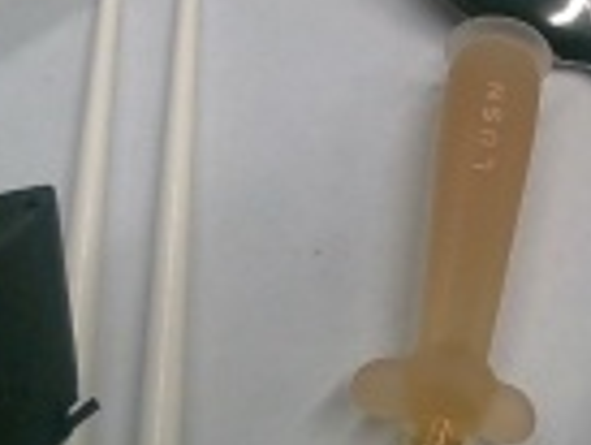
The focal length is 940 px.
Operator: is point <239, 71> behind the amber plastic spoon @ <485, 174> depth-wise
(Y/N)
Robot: Y
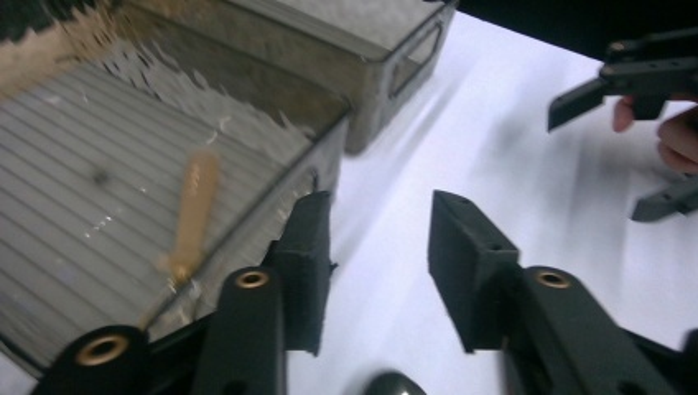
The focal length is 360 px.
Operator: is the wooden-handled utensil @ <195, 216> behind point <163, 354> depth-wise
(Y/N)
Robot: Y
